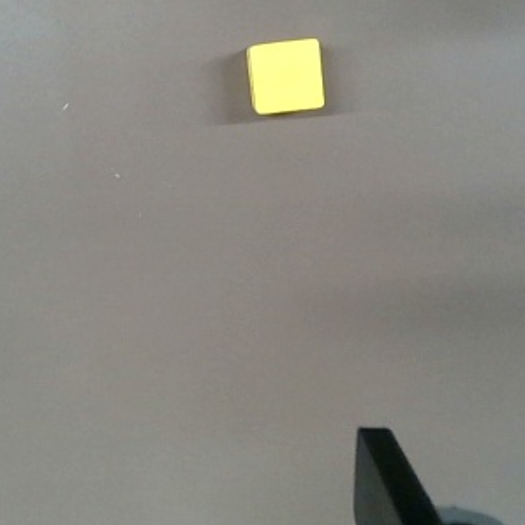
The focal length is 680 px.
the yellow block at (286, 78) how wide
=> roughly 5.0 cm
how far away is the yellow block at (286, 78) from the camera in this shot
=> roughly 48.5 cm
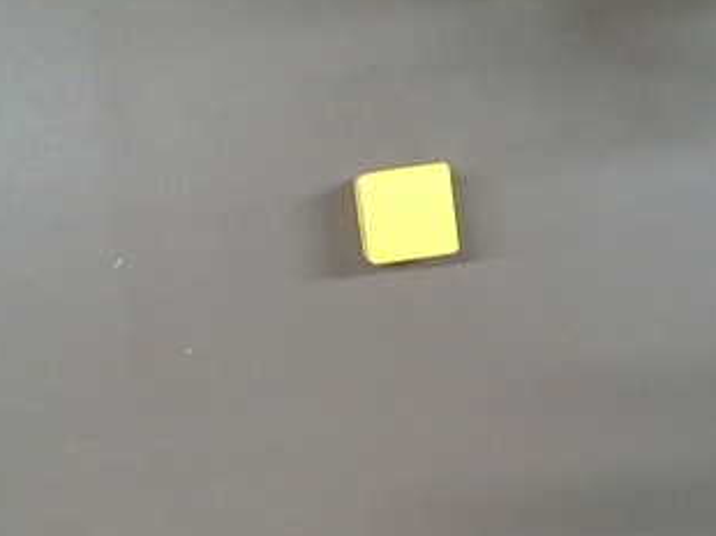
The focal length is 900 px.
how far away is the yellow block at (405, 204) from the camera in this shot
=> roughly 48.3 cm
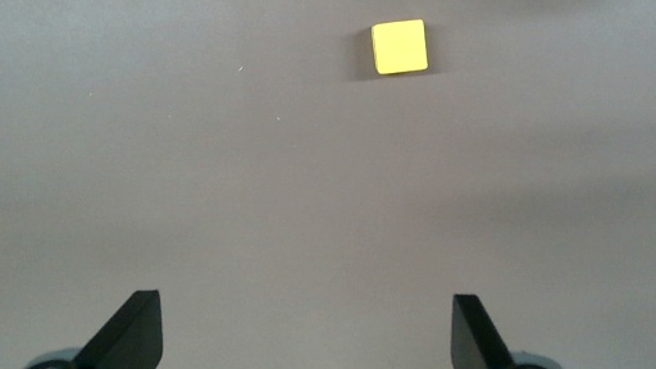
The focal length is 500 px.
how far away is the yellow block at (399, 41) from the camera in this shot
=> roughly 48.8 cm
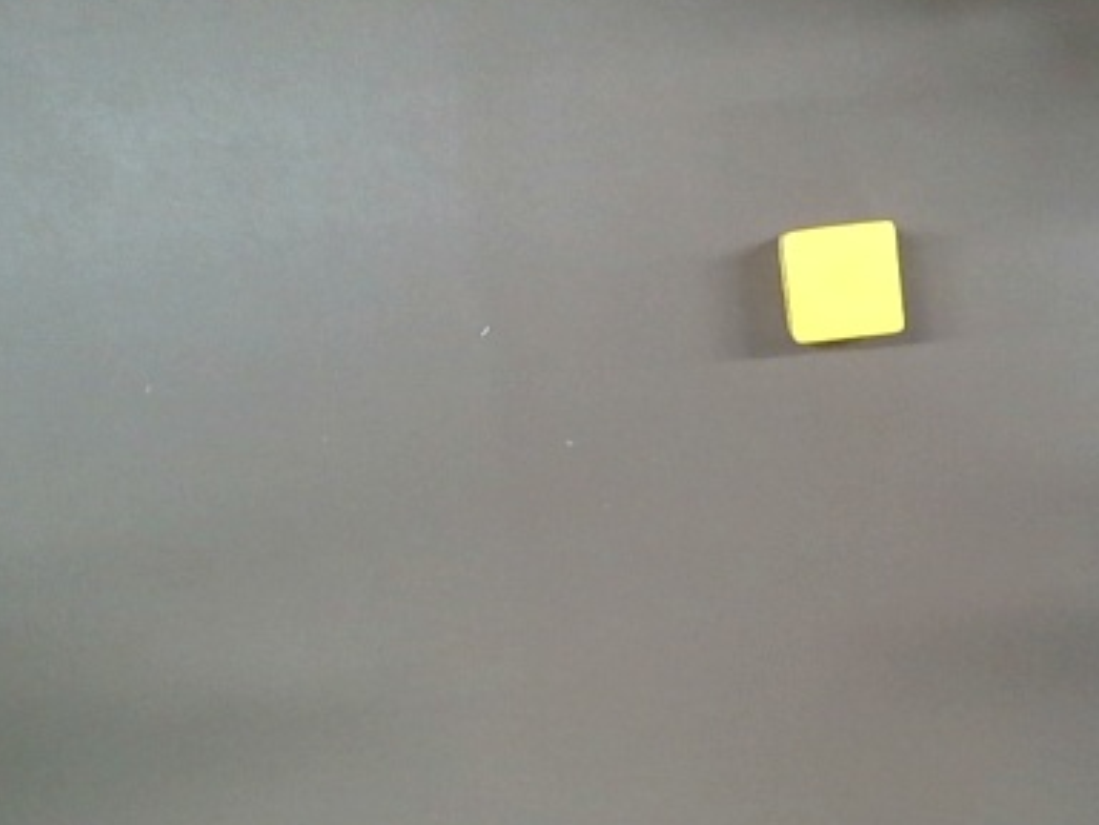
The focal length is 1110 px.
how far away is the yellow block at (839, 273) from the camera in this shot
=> roughly 48.5 cm
